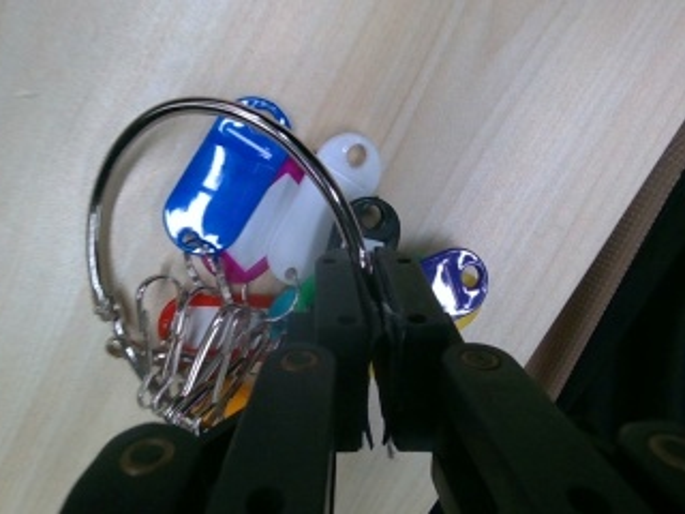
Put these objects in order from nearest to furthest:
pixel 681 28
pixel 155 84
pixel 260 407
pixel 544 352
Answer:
pixel 260 407
pixel 155 84
pixel 681 28
pixel 544 352

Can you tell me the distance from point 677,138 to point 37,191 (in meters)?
0.251

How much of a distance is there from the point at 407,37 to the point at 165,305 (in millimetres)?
106

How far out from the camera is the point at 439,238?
0.152 meters

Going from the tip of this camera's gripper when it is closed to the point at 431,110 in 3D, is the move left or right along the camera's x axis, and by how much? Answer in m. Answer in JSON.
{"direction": "right", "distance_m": 0.023}

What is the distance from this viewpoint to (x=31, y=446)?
0.142 m

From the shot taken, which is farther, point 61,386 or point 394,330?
point 61,386

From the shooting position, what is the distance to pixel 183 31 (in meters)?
0.121

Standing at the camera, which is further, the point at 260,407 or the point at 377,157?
the point at 377,157

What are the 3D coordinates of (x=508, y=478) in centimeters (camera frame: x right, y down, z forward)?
(1.8, 2.4, 5.1)

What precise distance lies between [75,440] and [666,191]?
0.261 metres

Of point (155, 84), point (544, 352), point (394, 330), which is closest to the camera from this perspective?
point (394, 330)

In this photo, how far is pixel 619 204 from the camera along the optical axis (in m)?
0.161

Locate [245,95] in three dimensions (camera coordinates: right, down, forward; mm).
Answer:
(-27, -45, 128)

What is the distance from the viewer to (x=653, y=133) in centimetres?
15.7

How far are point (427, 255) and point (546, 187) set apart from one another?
0.046 m

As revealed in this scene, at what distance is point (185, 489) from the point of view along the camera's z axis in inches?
1.95

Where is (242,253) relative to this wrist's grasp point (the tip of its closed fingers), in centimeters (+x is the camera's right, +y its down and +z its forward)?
(-3.4, -0.9, 2.5)

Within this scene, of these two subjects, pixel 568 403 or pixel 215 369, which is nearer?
pixel 215 369

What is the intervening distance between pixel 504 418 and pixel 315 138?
98 millimetres

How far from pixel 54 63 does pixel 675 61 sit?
0.184 m

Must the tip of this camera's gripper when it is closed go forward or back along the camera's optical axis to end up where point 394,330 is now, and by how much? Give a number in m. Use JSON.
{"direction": "back", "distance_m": 0.031}

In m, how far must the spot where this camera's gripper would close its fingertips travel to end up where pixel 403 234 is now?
0.041

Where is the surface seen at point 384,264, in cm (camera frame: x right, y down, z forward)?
(0.9, 0.2, 10.5)

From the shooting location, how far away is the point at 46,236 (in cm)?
12.7

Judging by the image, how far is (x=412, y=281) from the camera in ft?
0.313

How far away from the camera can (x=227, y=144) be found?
128mm
